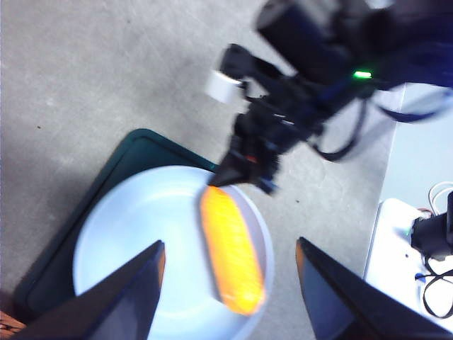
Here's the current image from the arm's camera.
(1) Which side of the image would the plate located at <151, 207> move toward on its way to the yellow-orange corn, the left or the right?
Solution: right
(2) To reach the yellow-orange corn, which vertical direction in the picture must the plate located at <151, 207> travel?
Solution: down
